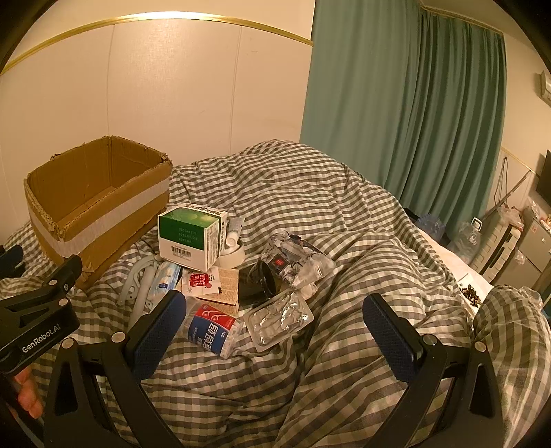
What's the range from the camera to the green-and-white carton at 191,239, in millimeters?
310mm
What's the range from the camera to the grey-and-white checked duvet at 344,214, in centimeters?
50.2cm
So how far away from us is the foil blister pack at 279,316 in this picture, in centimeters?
28.2cm
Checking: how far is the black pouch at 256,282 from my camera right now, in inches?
13.2in
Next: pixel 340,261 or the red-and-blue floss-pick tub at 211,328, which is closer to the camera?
the red-and-blue floss-pick tub at 211,328
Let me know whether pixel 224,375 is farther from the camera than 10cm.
yes
